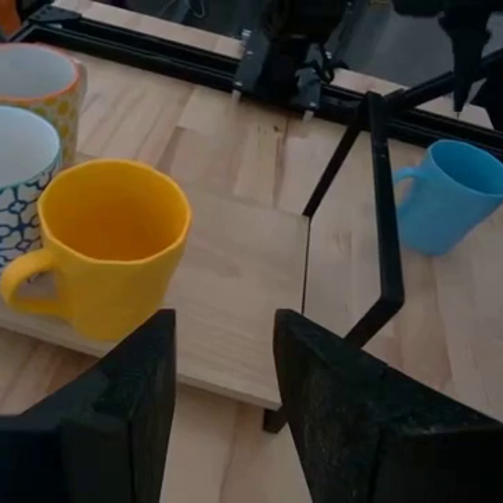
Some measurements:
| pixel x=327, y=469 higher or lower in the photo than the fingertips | lower |
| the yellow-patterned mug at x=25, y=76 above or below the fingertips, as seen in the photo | above |
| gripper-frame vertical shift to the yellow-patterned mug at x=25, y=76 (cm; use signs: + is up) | 6.7 |
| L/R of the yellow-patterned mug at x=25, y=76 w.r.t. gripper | left |
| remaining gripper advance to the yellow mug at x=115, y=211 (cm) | 19.7 |
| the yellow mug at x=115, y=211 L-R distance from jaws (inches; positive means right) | -2.4 |
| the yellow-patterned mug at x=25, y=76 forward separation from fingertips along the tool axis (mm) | 260 |
